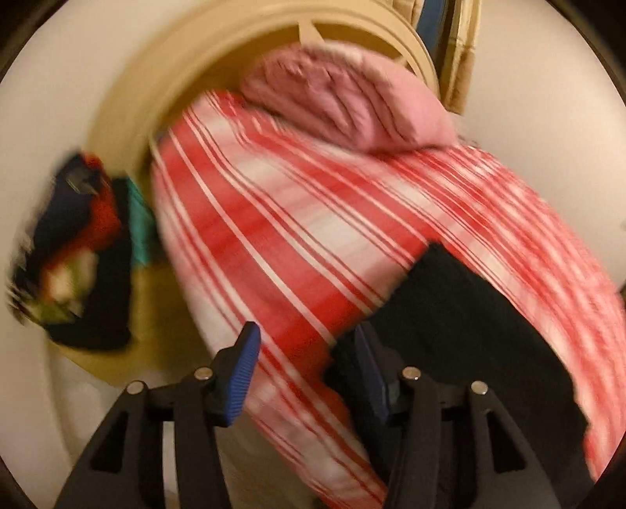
- How far off is the plaid bed at (297, 219) from the pink pillow at (344, 102) (cm)?
- 27.6 cm
- Check the photo: how much farther is the pink pillow at (344, 102) than the plaid bed at (297, 219) (cm)?
- 9.4 cm
- camera to the surface at (473, 362) distance pls
Measure in cm.
- 13.9 cm
- What is the distance between the camera and the surface at (337, 225) (cm)?
- 26.0 cm
